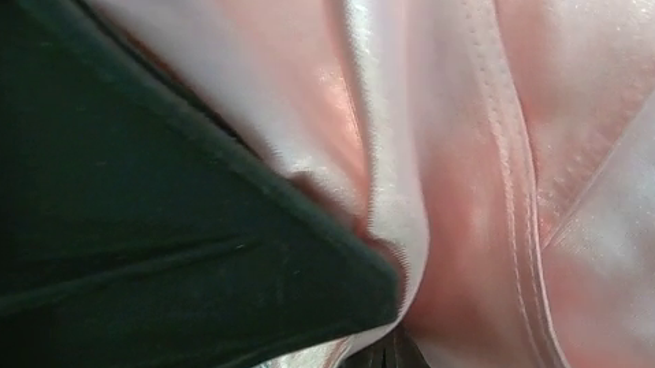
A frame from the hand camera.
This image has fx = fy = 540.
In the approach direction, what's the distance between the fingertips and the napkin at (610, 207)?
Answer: 0.7 cm
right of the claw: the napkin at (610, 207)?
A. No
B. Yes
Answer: B
